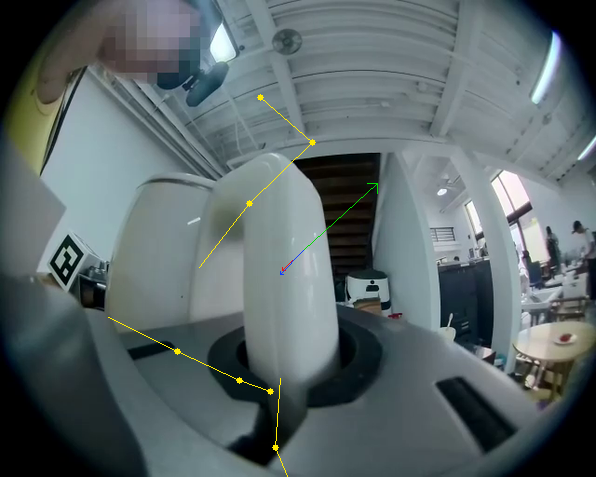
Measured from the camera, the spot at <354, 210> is 2.23 m away.
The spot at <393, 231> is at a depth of 1.68 m.
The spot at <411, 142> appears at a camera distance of 1.19 m.
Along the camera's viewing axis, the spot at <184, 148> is 1.37 m out.
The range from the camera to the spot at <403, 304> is 1.30 m.
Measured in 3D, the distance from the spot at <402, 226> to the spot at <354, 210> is 0.92 m.
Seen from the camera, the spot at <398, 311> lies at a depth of 1.38 m.
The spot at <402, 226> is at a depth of 1.42 m.
